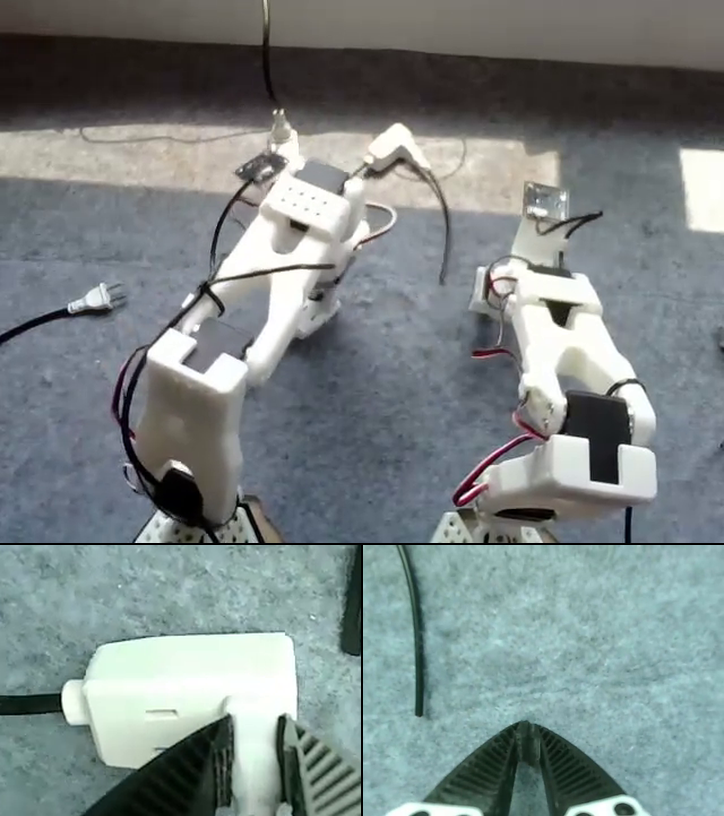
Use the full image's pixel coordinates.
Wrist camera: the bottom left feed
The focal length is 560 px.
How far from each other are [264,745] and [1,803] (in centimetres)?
12.7

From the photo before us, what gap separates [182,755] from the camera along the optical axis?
119mm

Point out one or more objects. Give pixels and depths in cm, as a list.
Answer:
- white two-prong plug (255, 795): 12.9 cm
- white outlet socket block (184, 691): 15.2 cm

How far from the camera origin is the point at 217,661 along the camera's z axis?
6.13 inches

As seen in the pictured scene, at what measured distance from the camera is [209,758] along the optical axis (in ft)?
0.39

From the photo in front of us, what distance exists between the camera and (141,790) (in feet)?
0.35

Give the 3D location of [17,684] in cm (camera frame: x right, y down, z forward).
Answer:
(-5.4, 0.1, 19.8)

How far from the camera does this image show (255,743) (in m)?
0.13

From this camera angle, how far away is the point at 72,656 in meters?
0.19

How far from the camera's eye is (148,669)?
0.521ft

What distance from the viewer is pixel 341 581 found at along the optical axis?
15.4 cm

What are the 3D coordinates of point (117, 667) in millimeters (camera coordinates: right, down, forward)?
(-17, -4, 163)
